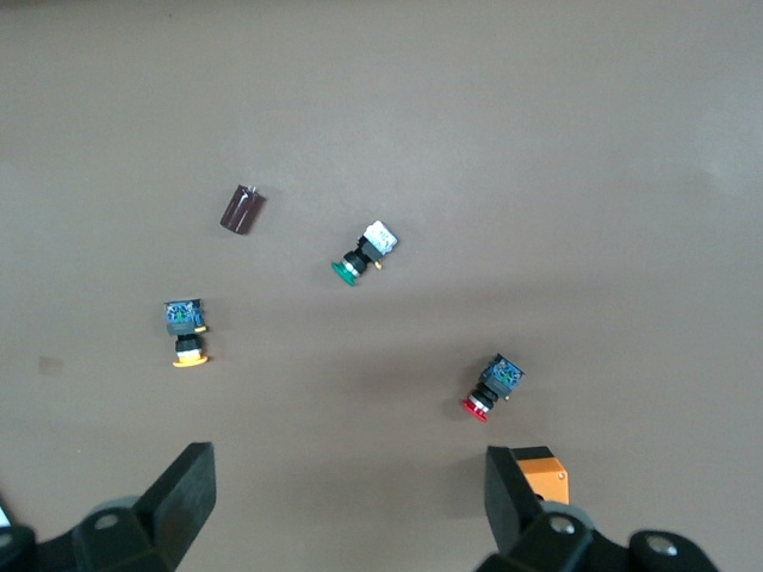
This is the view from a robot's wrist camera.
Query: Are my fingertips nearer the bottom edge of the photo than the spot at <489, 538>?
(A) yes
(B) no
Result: (B) no
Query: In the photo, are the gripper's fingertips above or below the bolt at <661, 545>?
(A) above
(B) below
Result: (A) above
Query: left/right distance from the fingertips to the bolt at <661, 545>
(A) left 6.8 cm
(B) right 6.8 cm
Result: (B) right 6.8 cm
